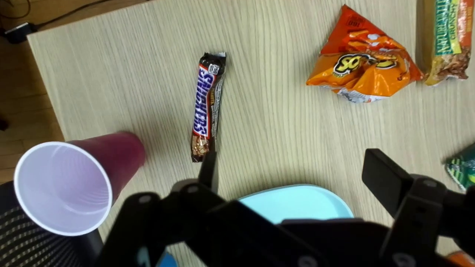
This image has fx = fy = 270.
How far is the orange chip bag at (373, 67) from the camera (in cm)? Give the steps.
Physical size ≈ 9.5 cm
Endpoints: (325, 44), (407, 84)
Size in pixels = √((407 − 325)² + (84 − 44)²) = 91 px
Depth = focal length × physical size / size in pixels = 270 × 9.5 / 91 = 28.2 cm
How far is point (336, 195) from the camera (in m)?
0.340
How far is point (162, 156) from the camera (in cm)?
36.2
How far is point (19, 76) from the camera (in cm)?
117.3
